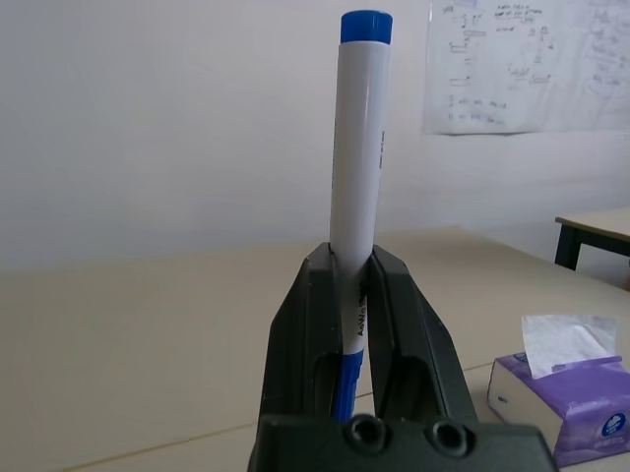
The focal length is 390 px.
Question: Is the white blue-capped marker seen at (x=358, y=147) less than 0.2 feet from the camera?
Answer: Nope.

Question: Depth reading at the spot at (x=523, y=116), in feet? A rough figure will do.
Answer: About 5 feet.

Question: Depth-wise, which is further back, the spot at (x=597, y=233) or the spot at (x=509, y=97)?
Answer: The spot at (x=509, y=97).

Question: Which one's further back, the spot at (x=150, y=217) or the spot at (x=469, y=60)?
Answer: The spot at (x=469, y=60).

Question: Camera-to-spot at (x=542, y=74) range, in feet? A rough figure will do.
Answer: About 5 feet.

